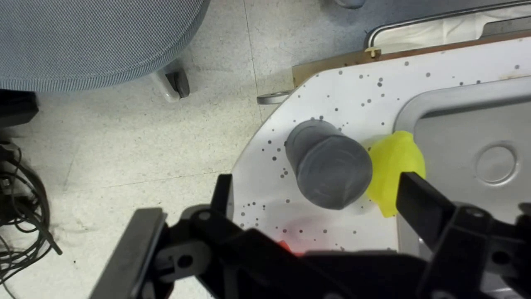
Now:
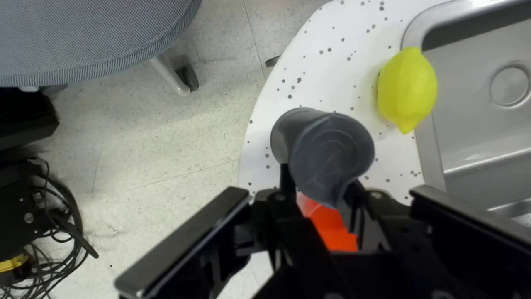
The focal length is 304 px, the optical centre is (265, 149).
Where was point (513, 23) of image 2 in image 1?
[507, 105]
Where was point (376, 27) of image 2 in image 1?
[372, 102]
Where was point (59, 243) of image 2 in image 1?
[22, 233]
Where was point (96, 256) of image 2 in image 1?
[59, 251]
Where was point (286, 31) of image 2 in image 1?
[286, 50]
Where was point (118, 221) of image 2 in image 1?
[88, 218]
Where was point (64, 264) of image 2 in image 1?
[25, 254]
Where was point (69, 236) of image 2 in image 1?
[34, 226]
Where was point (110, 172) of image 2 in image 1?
[86, 167]
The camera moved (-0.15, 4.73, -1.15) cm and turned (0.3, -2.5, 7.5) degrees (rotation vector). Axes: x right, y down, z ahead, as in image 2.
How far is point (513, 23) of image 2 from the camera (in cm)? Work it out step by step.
Match in image 1: (507, 105)
Lens distortion: small
Without the rotation = (507, 105) rotated by (-0.3, 2.5, -7.5) degrees = (521, 72)
Parallax in y = 72 - 23 = 49 px
Pixels from centre = 72 - 149 = -77 px
Depth = (focal length · move down - pixels from centre · move ahead) / parallax = (304 · 4.73 - (-77) · (-1.15)) / 49 = (1437.92 - 88.55) / 49 = 1349.37 / 49 = 27.5 cm
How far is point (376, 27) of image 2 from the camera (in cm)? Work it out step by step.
Match in image 1: (372, 102)
Lens distortion: small
Without the rotation = (372, 102) rotated by (-0.3, 2.5, -7.5) degrees = (380, 88)
Parallax in y = 88 - 27 = 61 px
Pixels from centre = 88 - 149 = -61 px
Depth = (focal length · move down - pixels from centre · move ahead) / parallax = (304 · 4.73 - (-61) · (-1.15)) / 61 = (1437.92 - 70.15) / 61 = 1367.77 / 61 = 22.4 cm
